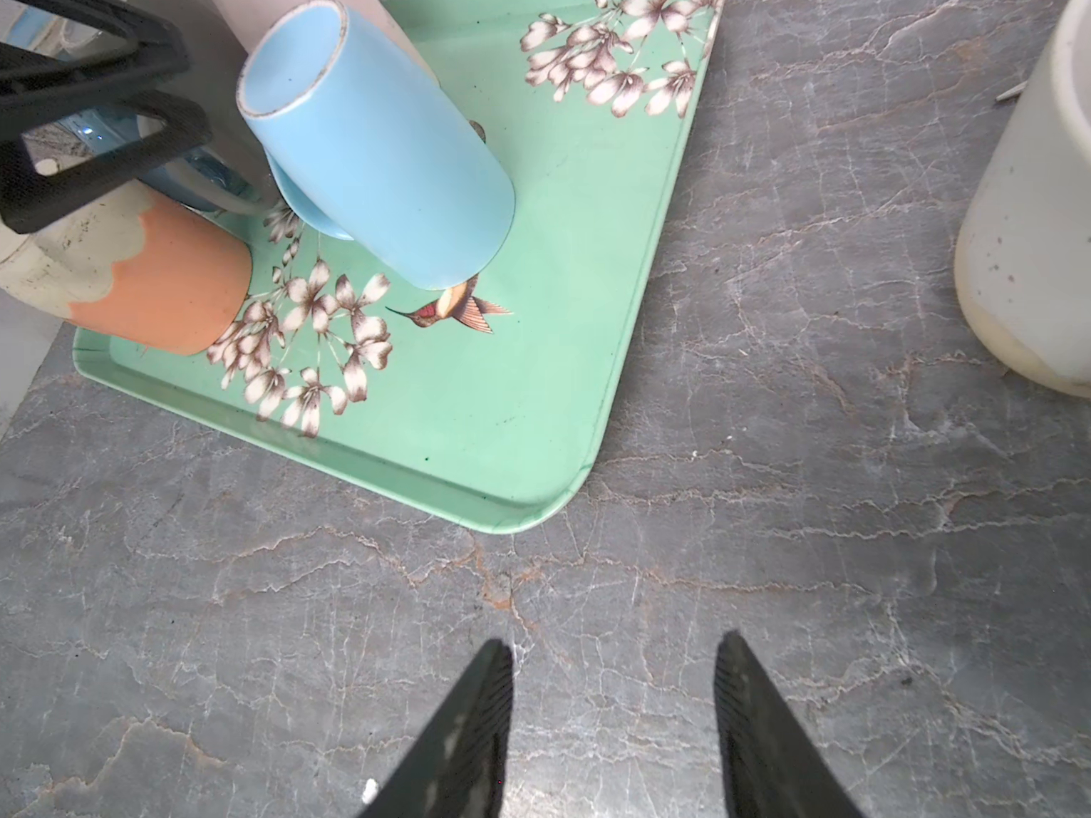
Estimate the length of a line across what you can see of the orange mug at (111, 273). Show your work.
Real size: about 8.6 cm
Endpoints: (88, 329), (148, 187)
Apparent size = sqrt((148 - 88)^2 + (329 - 187)^2) = 154 px
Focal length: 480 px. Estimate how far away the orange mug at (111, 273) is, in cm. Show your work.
Distance = focal length * real size / apparent size = 480 * 8.6 / 154 = 26.8 cm
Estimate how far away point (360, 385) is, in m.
0.272
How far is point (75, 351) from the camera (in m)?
0.361
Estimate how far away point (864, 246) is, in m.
0.203
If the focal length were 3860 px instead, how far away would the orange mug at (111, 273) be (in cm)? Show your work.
Distance = focal length * real size / apparent size = 3860 * 8.6 / 154 = 215.6 cm
